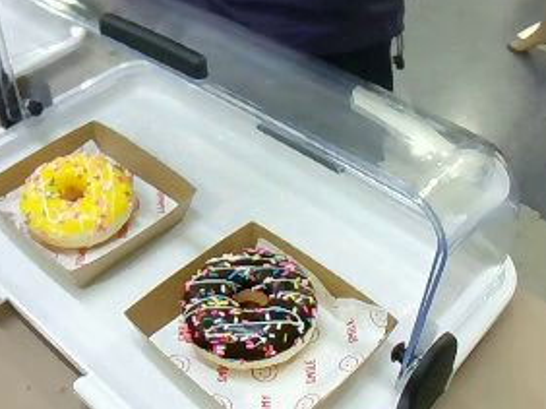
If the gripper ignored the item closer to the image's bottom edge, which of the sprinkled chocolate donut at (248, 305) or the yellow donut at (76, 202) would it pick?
The yellow donut.
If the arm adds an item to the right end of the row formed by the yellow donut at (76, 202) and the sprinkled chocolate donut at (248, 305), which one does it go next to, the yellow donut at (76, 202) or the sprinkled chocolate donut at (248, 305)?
The sprinkled chocolate donut.
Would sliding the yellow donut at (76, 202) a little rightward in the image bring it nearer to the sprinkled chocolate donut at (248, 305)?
Yes.
